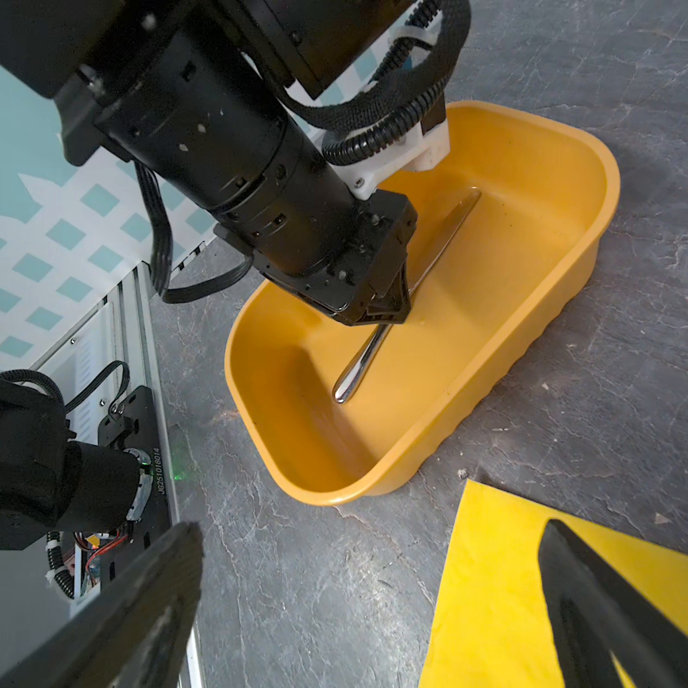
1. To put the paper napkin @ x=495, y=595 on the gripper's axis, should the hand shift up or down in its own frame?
down
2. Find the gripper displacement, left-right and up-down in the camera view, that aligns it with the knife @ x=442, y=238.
right 6.1 cm, then up 1.1 cm
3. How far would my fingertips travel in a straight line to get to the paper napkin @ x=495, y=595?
14.2 cm
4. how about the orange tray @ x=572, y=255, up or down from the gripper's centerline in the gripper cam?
up
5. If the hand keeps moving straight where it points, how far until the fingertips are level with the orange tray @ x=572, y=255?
11.5 cm
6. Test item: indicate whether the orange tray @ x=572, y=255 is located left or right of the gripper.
right
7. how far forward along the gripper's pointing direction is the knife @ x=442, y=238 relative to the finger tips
23.9 cm
